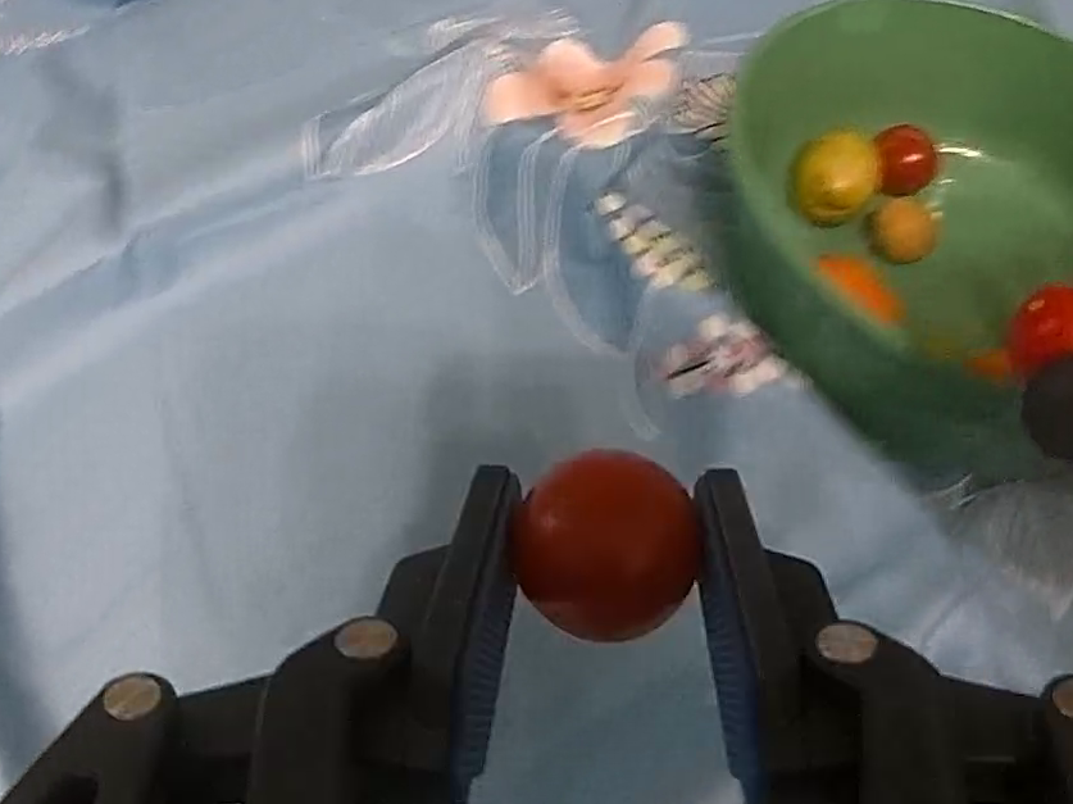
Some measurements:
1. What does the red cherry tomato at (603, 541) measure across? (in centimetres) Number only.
2.7
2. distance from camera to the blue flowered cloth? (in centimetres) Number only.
28.3
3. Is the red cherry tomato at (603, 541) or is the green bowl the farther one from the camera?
green bowl
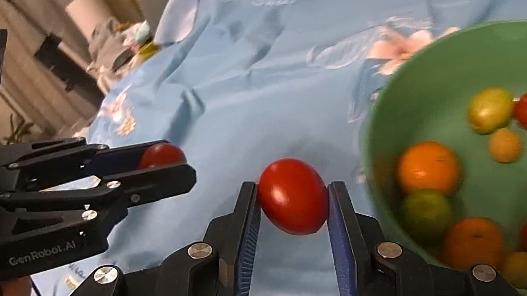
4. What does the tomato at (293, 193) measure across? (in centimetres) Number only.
2.5
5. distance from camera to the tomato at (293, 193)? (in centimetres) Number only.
10.8
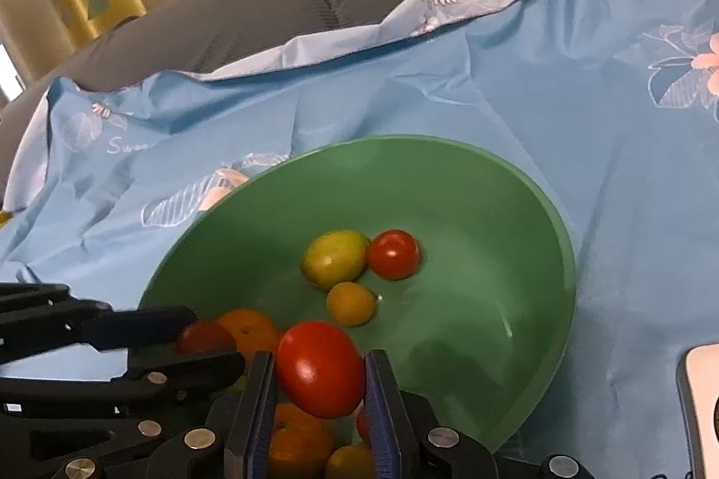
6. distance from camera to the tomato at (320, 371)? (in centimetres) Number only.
10.7
